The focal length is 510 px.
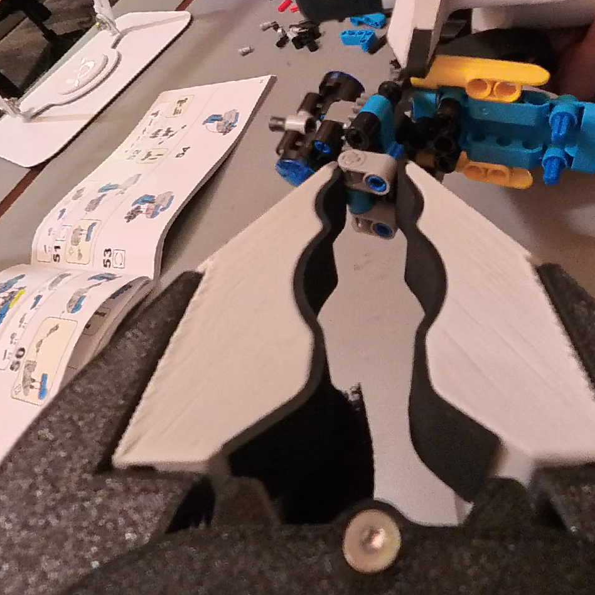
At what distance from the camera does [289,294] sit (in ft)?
0.30

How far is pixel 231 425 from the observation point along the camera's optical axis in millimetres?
73

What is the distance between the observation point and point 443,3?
0.14 meters

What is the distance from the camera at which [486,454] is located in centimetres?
6.8

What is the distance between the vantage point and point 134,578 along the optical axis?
5.7 centimetres

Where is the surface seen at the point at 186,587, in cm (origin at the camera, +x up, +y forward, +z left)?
(-2.6, 5.6, 0.9)

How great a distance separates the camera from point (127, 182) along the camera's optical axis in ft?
1.23

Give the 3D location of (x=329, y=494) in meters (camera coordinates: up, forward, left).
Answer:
(-0.069, 0.200, -0.015)

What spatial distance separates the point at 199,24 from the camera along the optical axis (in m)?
0.50

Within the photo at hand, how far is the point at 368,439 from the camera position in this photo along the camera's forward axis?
20.6cm
